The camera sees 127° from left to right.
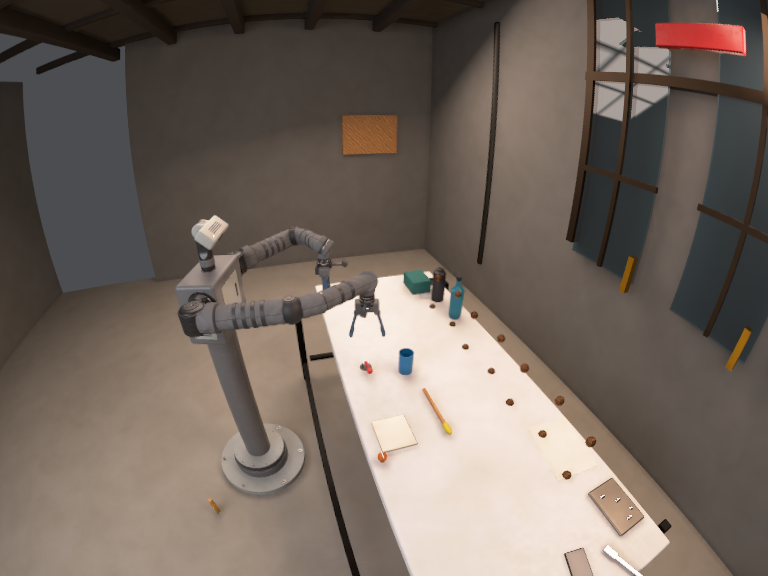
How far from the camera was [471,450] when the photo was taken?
3.871ft

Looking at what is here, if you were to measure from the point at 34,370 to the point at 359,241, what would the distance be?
4367 mm

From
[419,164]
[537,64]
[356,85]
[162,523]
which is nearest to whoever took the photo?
[162,523]

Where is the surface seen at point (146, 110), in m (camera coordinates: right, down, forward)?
(-2.785, -2.081, 3.038)

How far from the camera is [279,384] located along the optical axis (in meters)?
2.52

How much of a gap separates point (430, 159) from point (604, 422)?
12.076ft

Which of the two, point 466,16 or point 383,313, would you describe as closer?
point 383,313

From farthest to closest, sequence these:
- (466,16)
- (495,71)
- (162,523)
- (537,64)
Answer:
(466,16) > (495,71) > (537,64) > (162,523)

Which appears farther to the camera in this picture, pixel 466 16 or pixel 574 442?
pixel 466 16

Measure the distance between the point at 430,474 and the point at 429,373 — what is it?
1.805ft

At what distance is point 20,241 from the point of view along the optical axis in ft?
8.78

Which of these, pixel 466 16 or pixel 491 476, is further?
pixel 466 16

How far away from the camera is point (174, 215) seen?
3.73 meters

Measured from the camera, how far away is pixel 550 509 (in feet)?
3.01

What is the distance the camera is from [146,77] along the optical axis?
2.85 meters

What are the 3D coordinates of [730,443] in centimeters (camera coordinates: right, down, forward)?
(187.8, 84.3, 106.8)

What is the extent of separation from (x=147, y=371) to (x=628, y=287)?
367.0 centimetres

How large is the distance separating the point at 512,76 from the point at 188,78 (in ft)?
11.35

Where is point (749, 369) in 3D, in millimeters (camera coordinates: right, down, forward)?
(1835, 409, 1012)

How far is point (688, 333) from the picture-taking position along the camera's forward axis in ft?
4.62

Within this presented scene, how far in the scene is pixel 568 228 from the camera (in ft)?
7.16

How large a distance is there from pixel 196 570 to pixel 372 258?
4.05 metres

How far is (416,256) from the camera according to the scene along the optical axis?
4.77 metres
